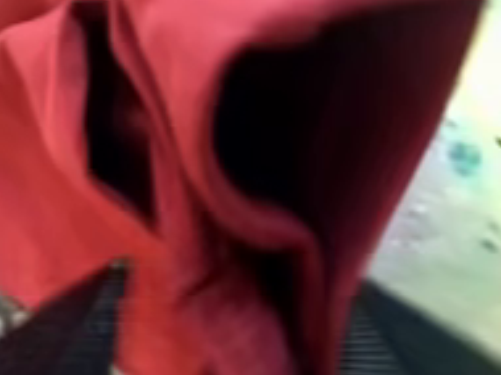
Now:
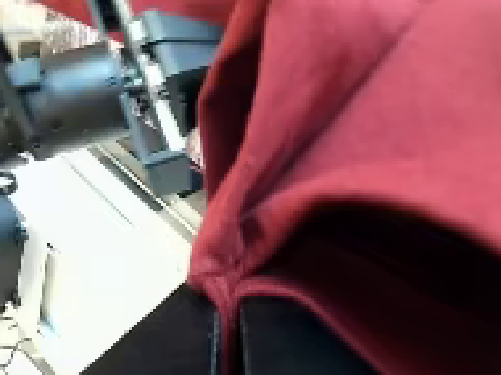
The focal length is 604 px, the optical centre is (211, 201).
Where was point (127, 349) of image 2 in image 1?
on the gripper
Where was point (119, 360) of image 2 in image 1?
on the gripper
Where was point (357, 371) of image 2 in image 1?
on the gripper
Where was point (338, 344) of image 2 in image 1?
on the gripper
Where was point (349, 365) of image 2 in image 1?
on the gripper
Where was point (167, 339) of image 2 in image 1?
on the gripper
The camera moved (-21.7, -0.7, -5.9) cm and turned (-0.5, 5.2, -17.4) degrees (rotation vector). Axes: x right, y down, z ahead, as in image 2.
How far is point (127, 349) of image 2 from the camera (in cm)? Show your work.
In image 1: it moves with the camera, so can't triangulate
Estimated depth: about 11.2 cm
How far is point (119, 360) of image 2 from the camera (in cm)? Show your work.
In image 1: it moves with the camera, so can't triangulate
Estimated depth: about 10.8 cm
